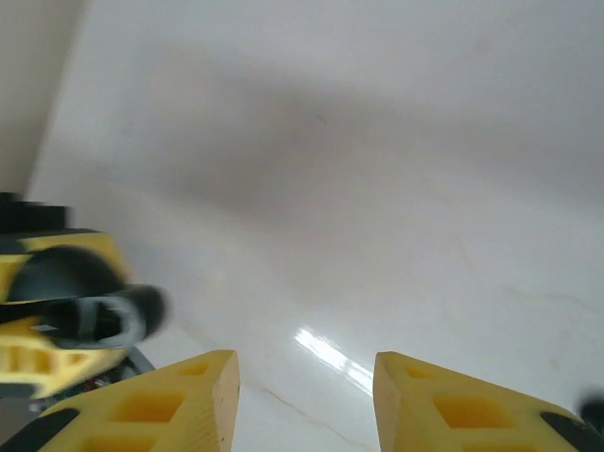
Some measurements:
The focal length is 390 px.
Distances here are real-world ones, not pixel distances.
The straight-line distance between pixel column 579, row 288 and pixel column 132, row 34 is 51.2 centimeters.
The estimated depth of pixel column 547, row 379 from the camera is 20.5 centimeters.
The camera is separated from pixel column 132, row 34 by 46.4 centimeters.
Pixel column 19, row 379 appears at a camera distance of 15.1 centimeters.
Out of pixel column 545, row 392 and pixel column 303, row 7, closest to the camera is pixel column 545, row 392.
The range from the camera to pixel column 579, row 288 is 20.1 centimeters.
